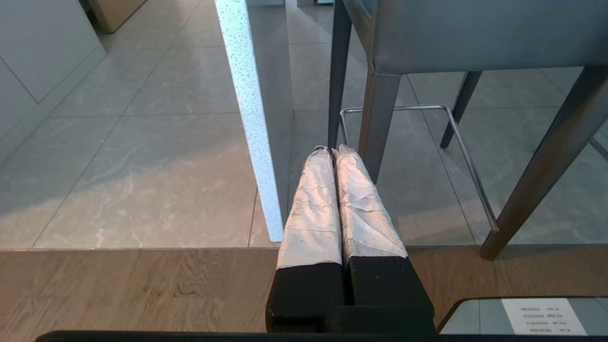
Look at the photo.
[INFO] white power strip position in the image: Not in view.
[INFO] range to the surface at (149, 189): 37.9 inches.
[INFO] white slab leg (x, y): (247, 118)
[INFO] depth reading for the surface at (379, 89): 16.7 inches.
